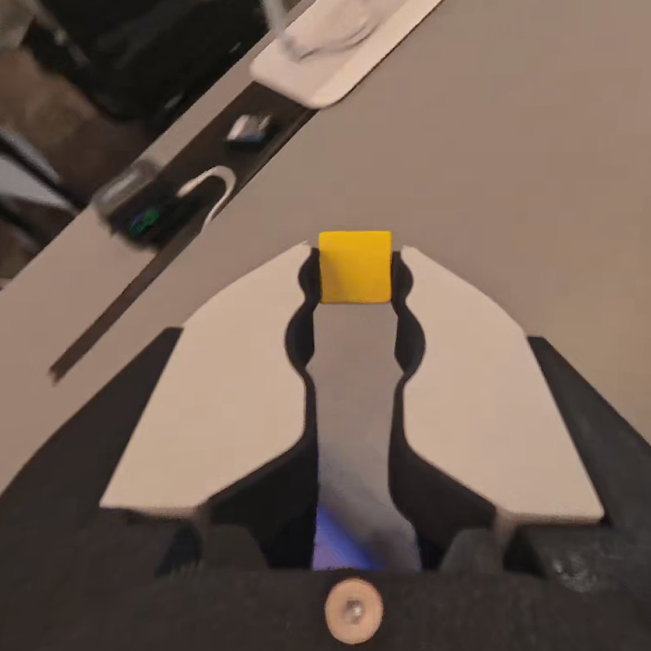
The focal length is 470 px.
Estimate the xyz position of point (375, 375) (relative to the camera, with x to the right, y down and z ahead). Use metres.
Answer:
(0.042, 0.036, 0.371)

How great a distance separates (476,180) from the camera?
1.323 feet

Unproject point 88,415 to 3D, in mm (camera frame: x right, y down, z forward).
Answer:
(-37, 13, 79)

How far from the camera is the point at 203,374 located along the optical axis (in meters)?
0.09

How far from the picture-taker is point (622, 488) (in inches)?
2.58

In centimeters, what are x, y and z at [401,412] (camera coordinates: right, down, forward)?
(1.3, 1.4, 7.8)

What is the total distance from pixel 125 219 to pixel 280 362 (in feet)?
1.50

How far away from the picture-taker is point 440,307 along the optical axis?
0.10 meters

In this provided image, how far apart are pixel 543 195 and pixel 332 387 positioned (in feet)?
0.78

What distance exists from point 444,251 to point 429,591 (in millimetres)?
361

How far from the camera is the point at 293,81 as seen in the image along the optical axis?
540 millimetres

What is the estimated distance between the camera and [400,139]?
454 millimetres

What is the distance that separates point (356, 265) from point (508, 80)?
418 millimetres

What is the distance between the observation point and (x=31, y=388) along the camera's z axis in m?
0.50

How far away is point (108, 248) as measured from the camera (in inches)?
21.42

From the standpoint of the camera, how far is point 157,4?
1088 millimetres
